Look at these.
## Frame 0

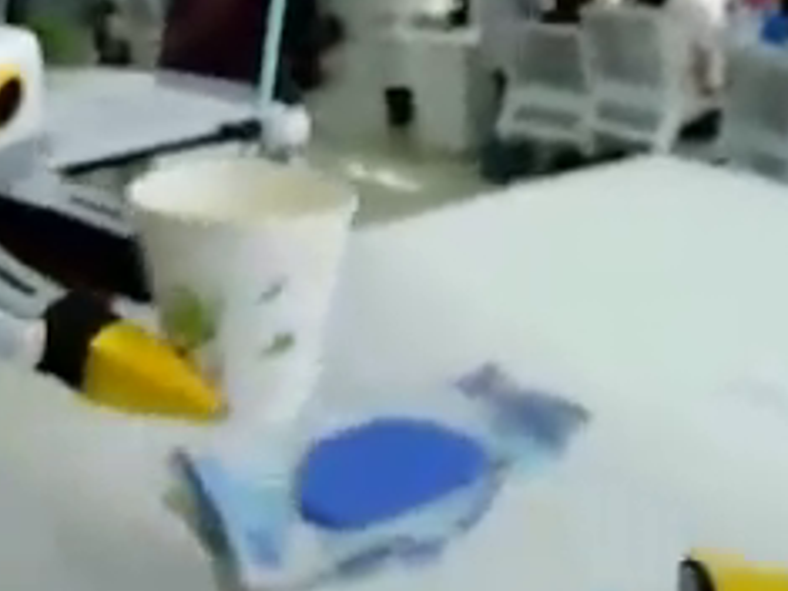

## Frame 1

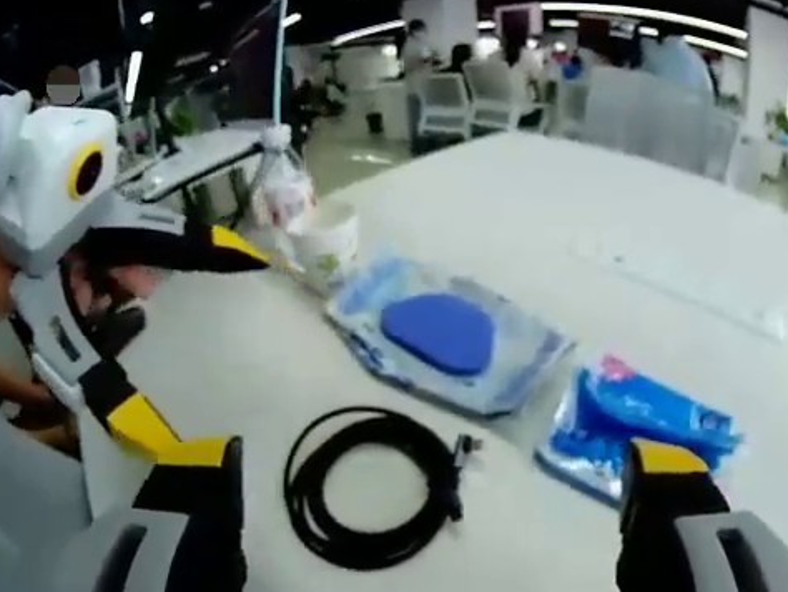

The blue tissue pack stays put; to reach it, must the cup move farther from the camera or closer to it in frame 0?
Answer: farther
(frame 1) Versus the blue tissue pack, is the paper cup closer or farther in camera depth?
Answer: farther
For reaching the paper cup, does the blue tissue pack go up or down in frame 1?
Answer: up
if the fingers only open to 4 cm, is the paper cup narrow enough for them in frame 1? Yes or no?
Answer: no
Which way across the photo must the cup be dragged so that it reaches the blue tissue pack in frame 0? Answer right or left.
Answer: right
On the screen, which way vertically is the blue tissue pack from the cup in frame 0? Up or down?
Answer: down
